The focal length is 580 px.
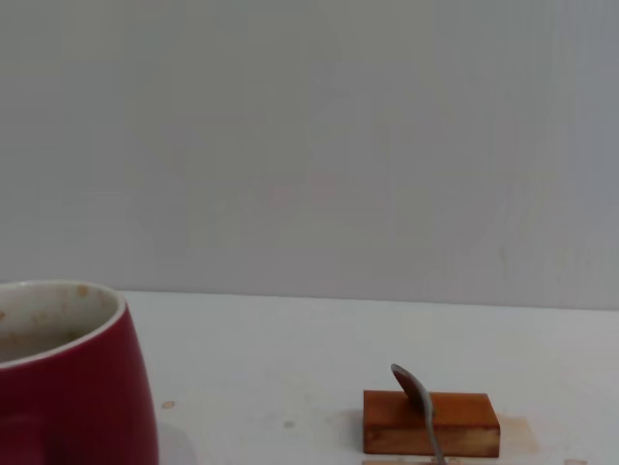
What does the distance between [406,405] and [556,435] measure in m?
0.07

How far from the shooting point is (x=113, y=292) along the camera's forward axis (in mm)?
233

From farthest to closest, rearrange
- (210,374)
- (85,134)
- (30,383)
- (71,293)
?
(85,134)
(210,374)
(71,293)
(30,383)

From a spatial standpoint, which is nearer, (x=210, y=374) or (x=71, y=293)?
(x=71, y=293)

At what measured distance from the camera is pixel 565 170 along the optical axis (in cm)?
40.6

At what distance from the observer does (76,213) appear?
452mm

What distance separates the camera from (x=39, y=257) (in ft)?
1.54

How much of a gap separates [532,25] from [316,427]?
0.28m

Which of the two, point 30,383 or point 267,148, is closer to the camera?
point 30,383

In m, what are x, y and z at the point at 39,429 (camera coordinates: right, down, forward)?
(-0.082, 0.058, 0.175)

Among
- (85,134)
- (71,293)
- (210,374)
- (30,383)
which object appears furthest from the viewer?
(85,134)

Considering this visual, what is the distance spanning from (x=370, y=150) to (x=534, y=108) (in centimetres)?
11.2

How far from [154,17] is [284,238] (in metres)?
0.18

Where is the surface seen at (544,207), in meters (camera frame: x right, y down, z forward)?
(0.161, -0.018, 0.415)

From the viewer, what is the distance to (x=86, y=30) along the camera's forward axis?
0.41 meters

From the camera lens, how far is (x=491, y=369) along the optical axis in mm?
348

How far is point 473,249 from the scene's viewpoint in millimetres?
430

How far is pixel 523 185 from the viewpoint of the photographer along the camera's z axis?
0.41m

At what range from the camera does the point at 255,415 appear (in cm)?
30.1

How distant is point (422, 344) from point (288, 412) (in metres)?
0.11

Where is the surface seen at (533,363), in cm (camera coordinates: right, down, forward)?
(13.0, 7.8, 35.5)

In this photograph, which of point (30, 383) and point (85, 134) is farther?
point (85, 134)

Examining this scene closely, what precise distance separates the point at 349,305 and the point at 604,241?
187 mm
